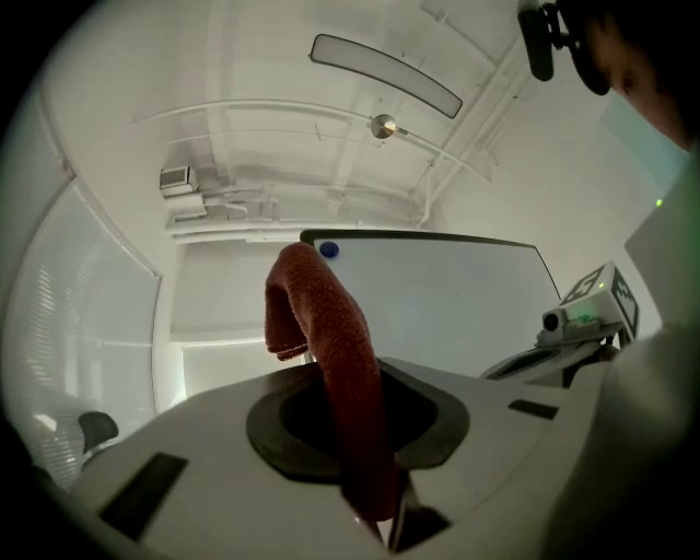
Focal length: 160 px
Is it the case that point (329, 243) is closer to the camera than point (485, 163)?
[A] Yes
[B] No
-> A
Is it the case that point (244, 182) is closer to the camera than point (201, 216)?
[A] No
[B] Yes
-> A
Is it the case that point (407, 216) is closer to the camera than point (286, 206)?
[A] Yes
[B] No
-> B
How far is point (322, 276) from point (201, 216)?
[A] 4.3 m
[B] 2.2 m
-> B
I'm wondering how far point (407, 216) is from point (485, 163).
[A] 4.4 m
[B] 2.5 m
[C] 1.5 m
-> C
